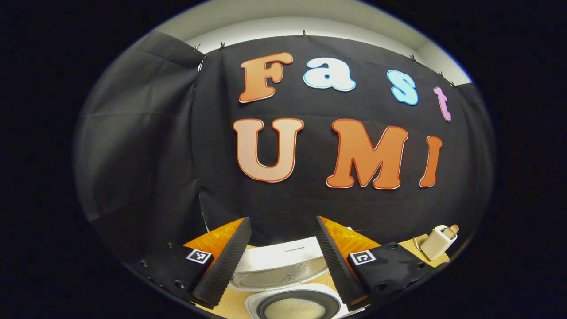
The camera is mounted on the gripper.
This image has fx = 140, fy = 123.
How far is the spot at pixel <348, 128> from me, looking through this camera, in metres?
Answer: 0.506 metres
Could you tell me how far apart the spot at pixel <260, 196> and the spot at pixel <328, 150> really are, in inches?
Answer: 14.9 inches
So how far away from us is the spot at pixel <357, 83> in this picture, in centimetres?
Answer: 47.8 centimetres
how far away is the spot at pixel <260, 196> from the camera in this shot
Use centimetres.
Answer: 63.2 centimetres
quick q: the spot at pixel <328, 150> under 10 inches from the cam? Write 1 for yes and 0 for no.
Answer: 0
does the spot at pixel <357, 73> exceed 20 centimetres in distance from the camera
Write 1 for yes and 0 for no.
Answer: 1
